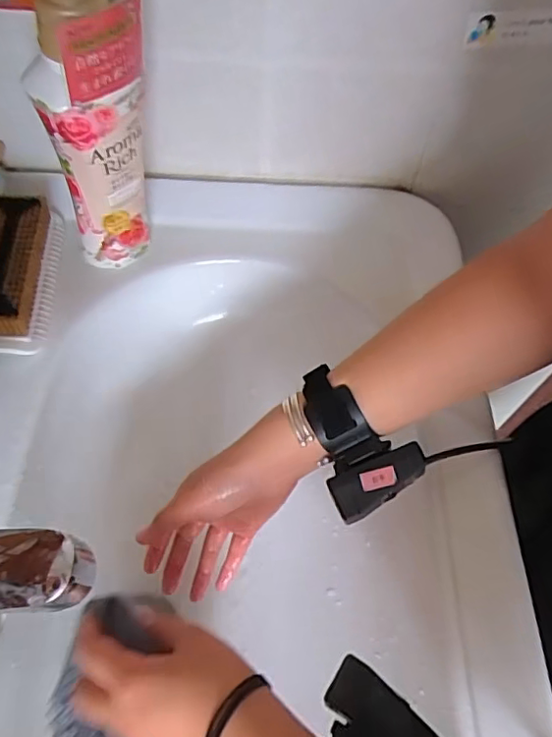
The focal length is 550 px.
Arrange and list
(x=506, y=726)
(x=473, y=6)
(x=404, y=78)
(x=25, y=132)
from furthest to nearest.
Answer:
(x=25, y=132) → (x=404, y=78) → (x=473, y=6) → (x=506, y=726)

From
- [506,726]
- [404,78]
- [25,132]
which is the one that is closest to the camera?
[506,726]

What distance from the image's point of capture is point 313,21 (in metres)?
0.416

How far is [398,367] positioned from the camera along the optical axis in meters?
0.376

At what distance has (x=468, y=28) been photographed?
42.1cm

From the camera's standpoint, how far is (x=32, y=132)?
50.7 cm

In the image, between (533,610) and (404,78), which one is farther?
(404,78)

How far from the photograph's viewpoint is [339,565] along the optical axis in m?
0.471

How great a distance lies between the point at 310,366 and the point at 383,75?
263 mm

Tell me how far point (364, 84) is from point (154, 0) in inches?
7.01

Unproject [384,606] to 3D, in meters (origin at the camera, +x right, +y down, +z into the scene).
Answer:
(0.080, 0.177, 0.426)

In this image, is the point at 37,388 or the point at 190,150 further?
the point at 190,150

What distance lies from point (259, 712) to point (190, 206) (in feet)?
1.413

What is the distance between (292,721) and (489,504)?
0.204m

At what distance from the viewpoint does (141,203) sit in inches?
18.43

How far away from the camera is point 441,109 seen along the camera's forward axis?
1.582 feet

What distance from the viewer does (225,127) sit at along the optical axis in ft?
1.631

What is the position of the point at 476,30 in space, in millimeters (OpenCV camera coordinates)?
(153, -259, 422)

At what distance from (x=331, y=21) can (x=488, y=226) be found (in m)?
0.272

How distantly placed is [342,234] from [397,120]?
111mm

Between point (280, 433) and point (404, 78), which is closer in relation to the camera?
point (280, 433)

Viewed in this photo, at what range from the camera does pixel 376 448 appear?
390 millimetres

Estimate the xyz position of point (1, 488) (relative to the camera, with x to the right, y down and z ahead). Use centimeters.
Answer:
(-20.4, 8.9, 40.6)
